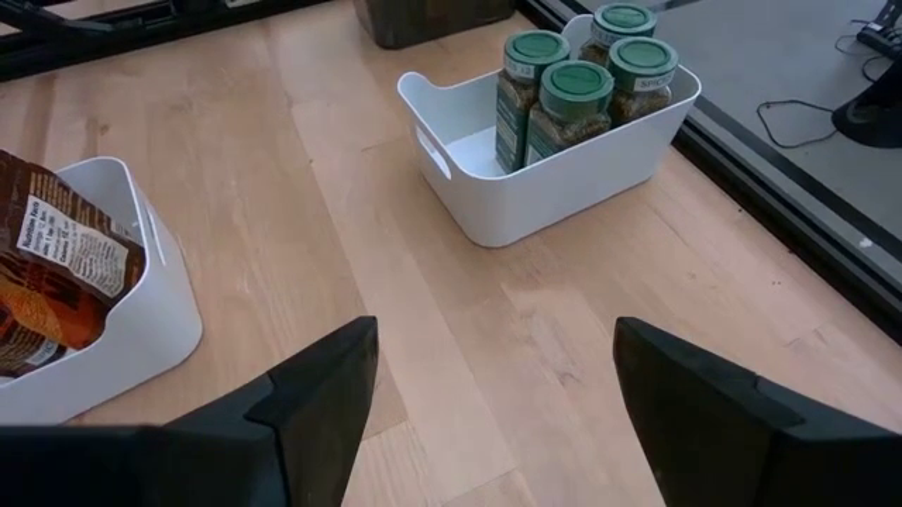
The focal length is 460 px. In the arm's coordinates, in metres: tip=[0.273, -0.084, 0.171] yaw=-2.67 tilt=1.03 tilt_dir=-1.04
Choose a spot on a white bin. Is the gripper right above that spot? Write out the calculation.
White bin: at (502, 204)
Going straight down, the gripper lands at: (504, 491)
Error right in the image ≈ 0.010 m
Error up in the image ≈ 0.159 m
Image right, in the arm's axes = (cos(yaw), sin(yaw)) = (cos(-2.67), sin(-2.67)) = (-0.891, -0.454)
Image up, in the arm's axes = (-sin(yaw), cos(yaw)) = (0.454, -0.891)
Move = error right * image right + error up * image up = 0.010 * (-0.891, -0.454) + 0.159 * (0.454, -0.891) = (0.063, -0.146) m
New position = tip + move = (0.273, -0.084) + (0.063, -0.146) = (0.336, -0.230) m
Length of the move = sqrt(0.063^2 + (-0.146)^2) = 0.159 m
Lined up (within 0.02 m)? 0.159 >= 0.02, so no
